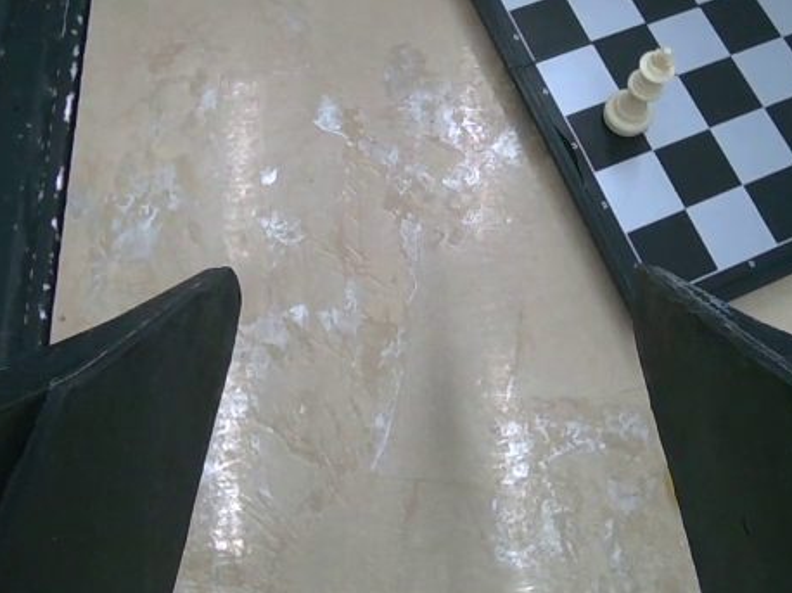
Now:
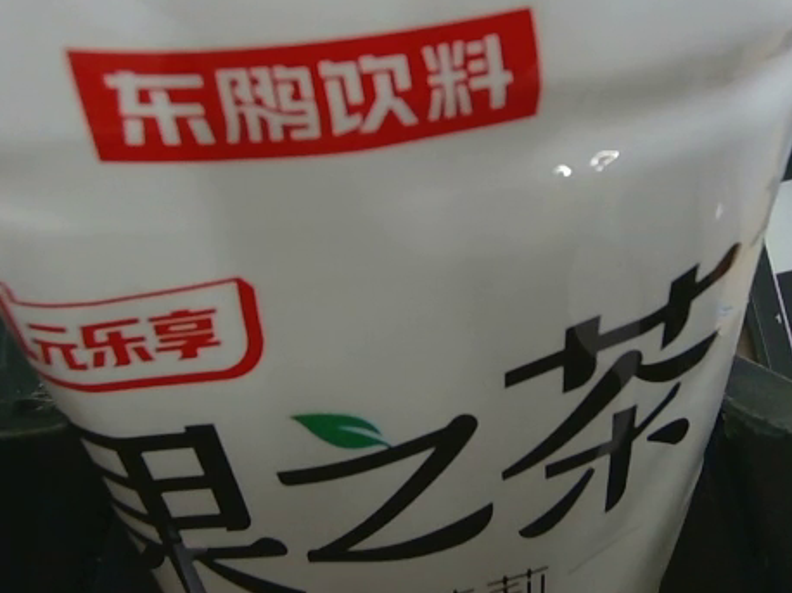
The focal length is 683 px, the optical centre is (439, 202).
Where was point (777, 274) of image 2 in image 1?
[627, 233]
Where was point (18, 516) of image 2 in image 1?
on the gripper
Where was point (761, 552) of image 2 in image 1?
on the gripper
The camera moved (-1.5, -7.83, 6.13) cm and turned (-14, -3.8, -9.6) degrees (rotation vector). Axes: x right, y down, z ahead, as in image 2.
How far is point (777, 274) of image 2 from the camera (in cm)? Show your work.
Same point in image 1: (627, 233)
Lens distortion: small
With the camera's turn undone = (627, 233) rotated by (14, 3.8, 9.6) degrees = (686, 100)
Parallax in y = 100 − 274 = -174 px
Pixels from centre = 100 − 202 = -102 px
Depth = (focal length × move down − pixels from centre × move ahead) / parallax = (683 × (-7.83) − (-102) × 6.13) / (-174) = (-5347.89 − (-625.26)) / (-174) = -4722.63 / (-174) = 27.1 cm
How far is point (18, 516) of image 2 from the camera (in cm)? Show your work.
Same point in image 1: it moves with the camera, so can't triangulate
Depth by eye ≈ 5.5 cm
